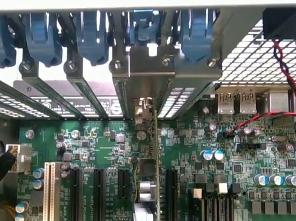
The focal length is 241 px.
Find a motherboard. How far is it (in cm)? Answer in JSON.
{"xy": [235, 164], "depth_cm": 20.6}
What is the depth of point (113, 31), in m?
0.100
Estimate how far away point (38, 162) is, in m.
0.215
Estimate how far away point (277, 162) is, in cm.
20.5
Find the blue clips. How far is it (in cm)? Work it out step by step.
Location: (46, 36)
Opposite edges: (27, 42), (57, 36)
Span in pixels = √((57 − 27)² + (42 − 36)²) = 31 px
True span ≈ 1.2 cm
Depth = focal length × true span ÷ span in pixels = 241 × 1.2 ÷ 31 = 9.3 cm
